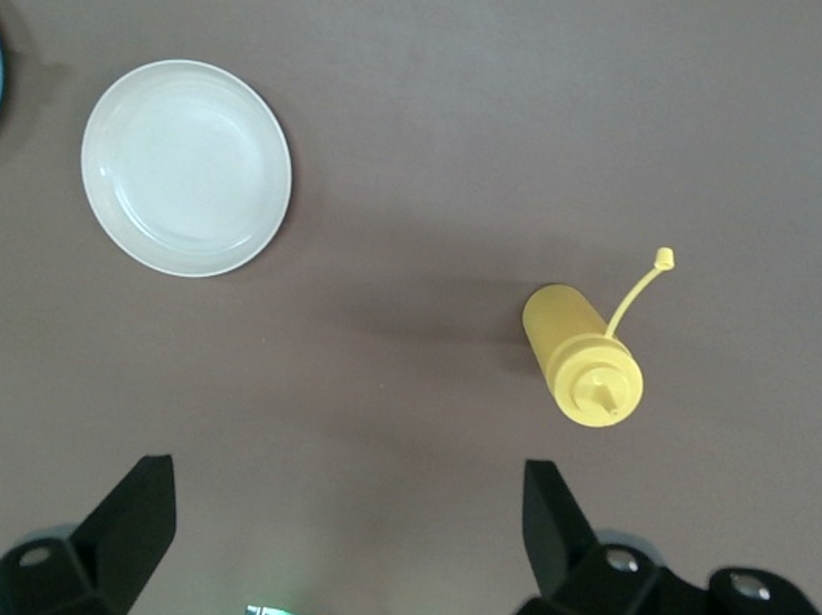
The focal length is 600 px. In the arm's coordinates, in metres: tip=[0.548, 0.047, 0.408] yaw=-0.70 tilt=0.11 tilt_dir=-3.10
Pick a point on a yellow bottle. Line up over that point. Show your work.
Yellow bottle: at (593, 374)
Where the gripper would land: (413, 237)
Error right in the image ≈ 0.130 m
Error up in the image ≈ -0.069 m
Image right, in the arm's axes = (cos(yaw), sin(yaw)) = (cos(-0.70), sin(-0.70)) = (0.765, -0.644)
Image up, in the arm's axes = (-sin(yaw), cos(yaw)) = (0.644, 0.765)
Move = error right · image right + error up · image up = 0.130 · (0.765, -0.644) + (-0.069) · (0.644, 0.765) = (0.055, -0.137) m
Goal = tip + move = (0.548, 0.047) + (0.055, -0.137) = (0.603, -0.090) m
Distance to move = √(0.055² + (-0.137)²) = 0.148 m
Lined up already (within 0.02 m)? 0.148 ≥ 0.02, so no
